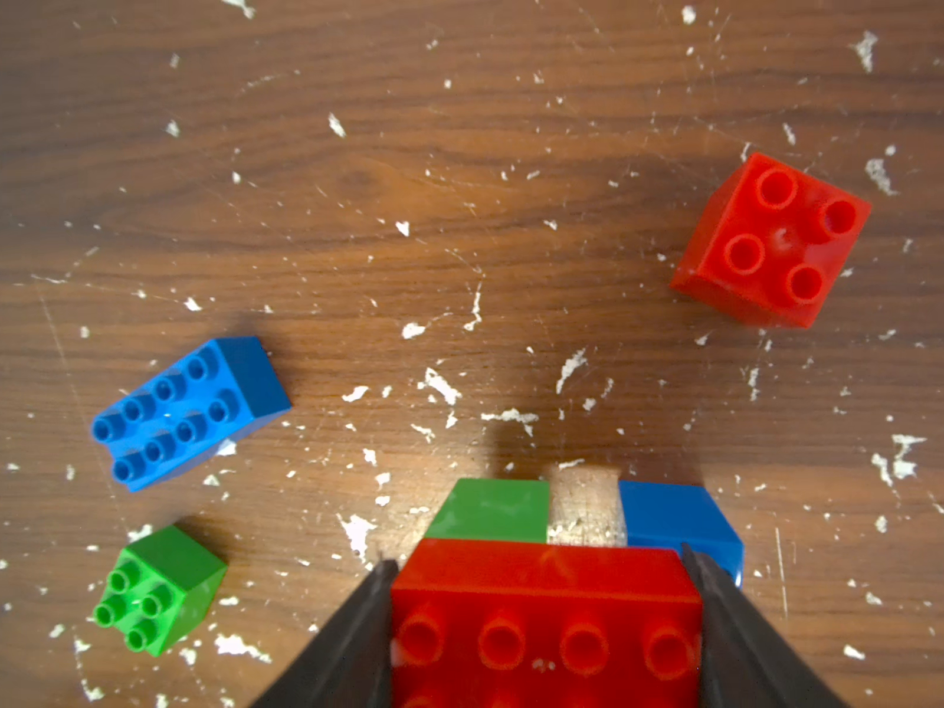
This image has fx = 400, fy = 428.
> How much should the hand move in the plane perpendicular to the gripper's axis to point right at the small blue brick seen at 219,394?
left: 115 mm, up: 12 mm
> What forward advance puts the fingertips level with the small blue brick seen at 219,394?
approximately 60 mm
> The green square brick seen at 164,581: nearer than 100 mm to the end effector's fingertips?
no
